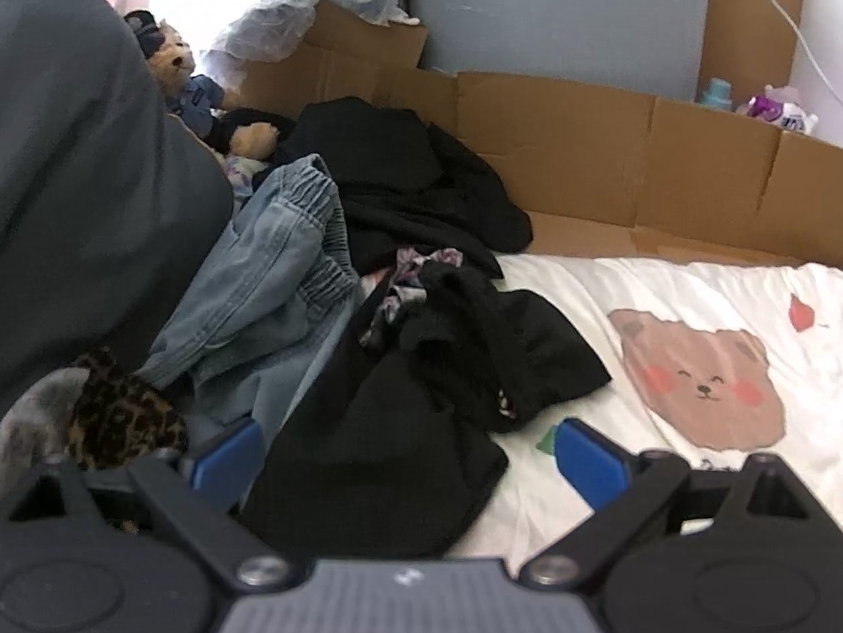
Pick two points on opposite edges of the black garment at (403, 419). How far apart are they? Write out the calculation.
True span ≈ 17.8 cm
Endpoints: (333, 353), (488, 500)
Span in the image = √((488 - 333)² + (500 - 353)²) = 214 px
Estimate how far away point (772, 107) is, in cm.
56.7
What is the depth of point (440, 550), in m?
0.313
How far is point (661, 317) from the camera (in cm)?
54.0
